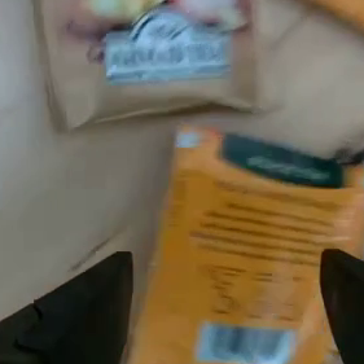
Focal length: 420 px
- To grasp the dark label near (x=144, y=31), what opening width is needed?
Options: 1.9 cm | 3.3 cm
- 1.9 cm
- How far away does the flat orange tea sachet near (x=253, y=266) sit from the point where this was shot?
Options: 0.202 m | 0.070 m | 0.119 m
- 0.119 m
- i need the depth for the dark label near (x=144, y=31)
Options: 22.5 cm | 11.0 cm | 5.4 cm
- 11.0 cm
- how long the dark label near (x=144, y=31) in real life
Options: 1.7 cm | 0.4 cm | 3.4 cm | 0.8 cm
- 3.4 cm
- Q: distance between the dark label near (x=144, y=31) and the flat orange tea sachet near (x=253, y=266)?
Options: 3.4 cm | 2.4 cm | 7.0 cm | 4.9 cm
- 7.0 cm
